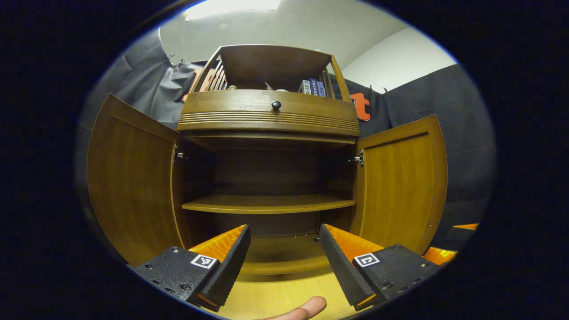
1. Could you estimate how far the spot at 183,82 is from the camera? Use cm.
Roughly 56.9 cm.
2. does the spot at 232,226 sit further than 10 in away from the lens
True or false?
True.
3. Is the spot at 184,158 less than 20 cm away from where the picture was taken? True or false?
False.
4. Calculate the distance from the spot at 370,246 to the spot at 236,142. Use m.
Roughly 0.430 m.
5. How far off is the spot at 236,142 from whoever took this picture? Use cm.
Roughly 42.0 cm.
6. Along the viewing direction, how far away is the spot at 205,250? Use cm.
Roughly 7.7 cm.
